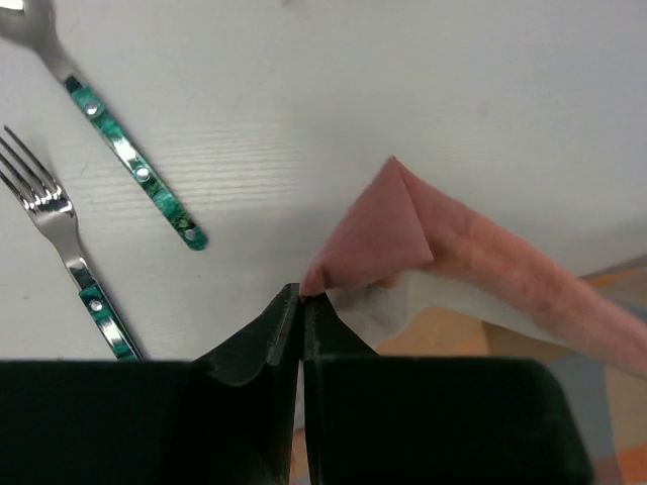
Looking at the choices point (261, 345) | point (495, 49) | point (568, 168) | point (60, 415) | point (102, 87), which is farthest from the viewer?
point (568, 168)

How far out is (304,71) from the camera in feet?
0.87

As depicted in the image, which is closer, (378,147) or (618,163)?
(378,147)

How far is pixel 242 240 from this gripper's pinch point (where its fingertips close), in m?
0.13

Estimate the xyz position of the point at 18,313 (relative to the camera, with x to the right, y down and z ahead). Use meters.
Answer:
(-0.187, 0.040, 0.243)

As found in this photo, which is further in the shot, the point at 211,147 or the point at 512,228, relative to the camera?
the point at 512,228

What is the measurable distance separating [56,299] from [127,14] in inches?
7.21

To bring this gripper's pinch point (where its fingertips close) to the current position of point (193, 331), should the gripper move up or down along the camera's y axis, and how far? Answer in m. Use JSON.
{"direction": "down", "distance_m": 0.039}

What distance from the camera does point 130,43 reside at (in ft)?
0.80

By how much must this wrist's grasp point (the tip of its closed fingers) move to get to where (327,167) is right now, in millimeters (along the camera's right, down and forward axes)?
(11, -74, 126)

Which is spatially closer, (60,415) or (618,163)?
(60,415)

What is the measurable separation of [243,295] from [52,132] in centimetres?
15.5

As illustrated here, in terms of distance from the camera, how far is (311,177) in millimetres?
273

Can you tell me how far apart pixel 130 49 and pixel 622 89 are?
0.37 m

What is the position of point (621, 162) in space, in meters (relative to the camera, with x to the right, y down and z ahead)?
(0.251, -0.072, 0.325)

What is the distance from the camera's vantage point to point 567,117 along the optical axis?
310 millimetres

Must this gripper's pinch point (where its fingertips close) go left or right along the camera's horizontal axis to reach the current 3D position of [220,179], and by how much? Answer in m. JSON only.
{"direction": "left", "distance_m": 0.059}

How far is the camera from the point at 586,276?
32.7 centimetres

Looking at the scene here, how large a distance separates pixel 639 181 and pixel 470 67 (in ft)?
0.59

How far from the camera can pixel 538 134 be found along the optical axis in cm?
30.5

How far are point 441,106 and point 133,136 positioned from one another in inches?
8.37

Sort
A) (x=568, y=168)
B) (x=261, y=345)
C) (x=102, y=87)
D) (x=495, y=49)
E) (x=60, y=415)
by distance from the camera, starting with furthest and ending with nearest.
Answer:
(x=568, y=168) > (x=495, y=49) > (x=102, y=87) > (x=261, y=345) > (x=60, y=415)

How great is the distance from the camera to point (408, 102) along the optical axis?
0.927 feet

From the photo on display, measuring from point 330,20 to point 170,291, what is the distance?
212mm

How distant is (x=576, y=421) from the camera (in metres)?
0.03

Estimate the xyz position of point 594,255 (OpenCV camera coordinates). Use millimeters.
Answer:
(231, 5, 327)

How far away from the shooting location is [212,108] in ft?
0.84
